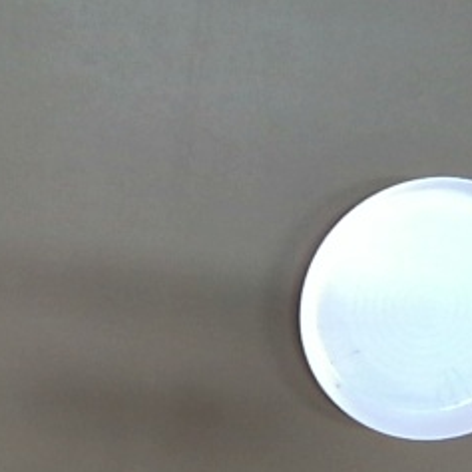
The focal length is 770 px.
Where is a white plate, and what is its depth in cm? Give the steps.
Position in the image: (433, 315)
Opposite edges: (435, 178), (435, 439)
Apparent size = 439 - 178 = 261 px
True size ≈ 18.6 cm
Distance from the camera = focal length * true size / apparent size = 770 * 18.6 / 261 = 54.9 cm
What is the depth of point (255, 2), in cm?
51.3
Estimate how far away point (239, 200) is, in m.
0.54
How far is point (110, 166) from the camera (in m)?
0.53
